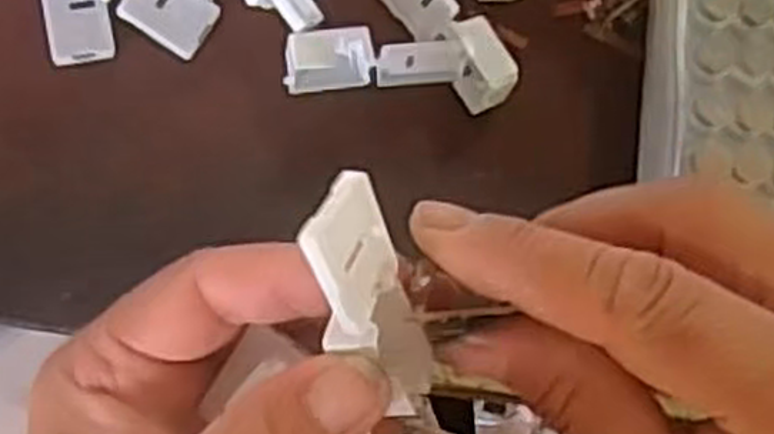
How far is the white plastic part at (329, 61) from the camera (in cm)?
33.4
